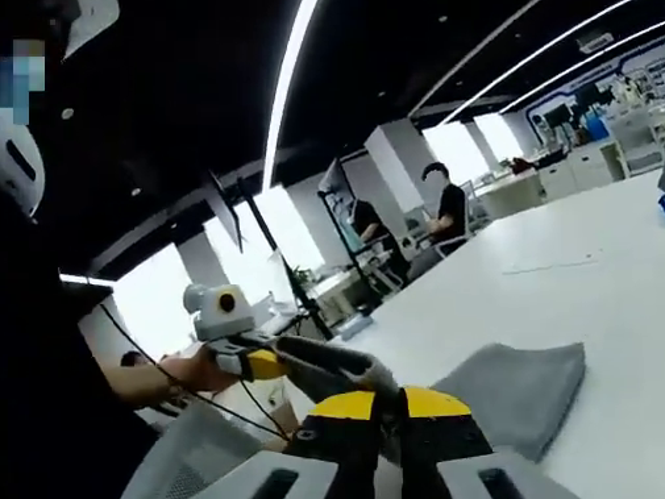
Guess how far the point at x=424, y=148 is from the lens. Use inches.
The camera is 180.9 in from the point at x=424, y=148.

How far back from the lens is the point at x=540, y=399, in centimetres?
It's 20.1 cm away.

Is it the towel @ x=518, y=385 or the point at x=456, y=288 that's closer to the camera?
That's the towel @ x=518, y=385.

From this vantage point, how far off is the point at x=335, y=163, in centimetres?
212.1 cm or so.

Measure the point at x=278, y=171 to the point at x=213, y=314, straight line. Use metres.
The distance is about 4.875 m.

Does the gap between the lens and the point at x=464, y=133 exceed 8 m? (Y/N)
N

